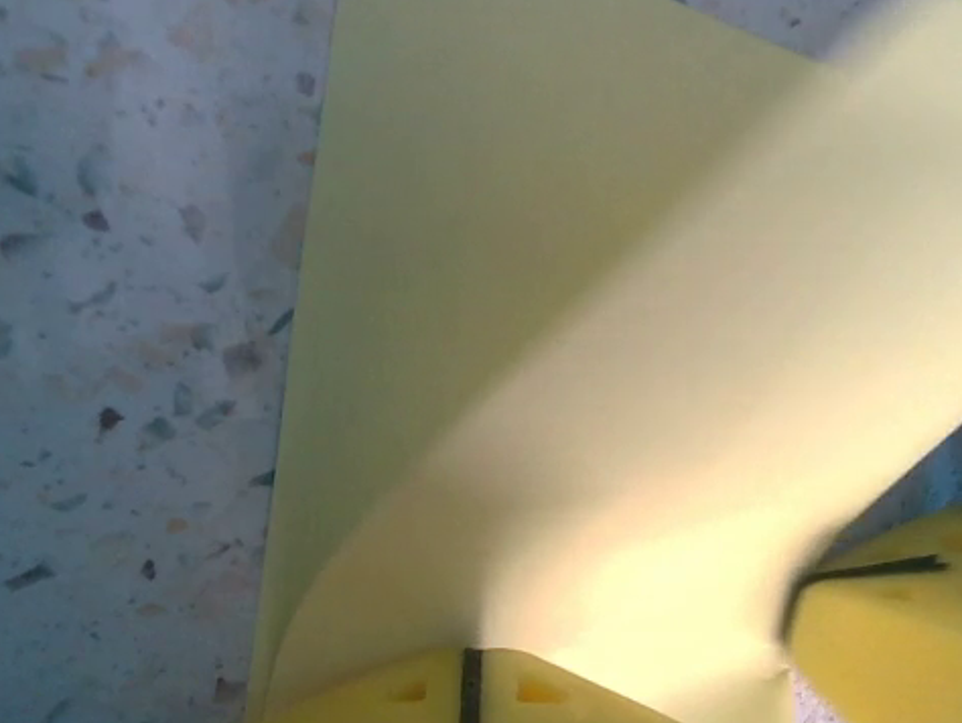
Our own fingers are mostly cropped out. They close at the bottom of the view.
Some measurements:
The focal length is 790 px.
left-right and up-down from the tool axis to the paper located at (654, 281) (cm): right by 2.1, up by 4.4
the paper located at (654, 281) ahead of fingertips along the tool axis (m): 0.022
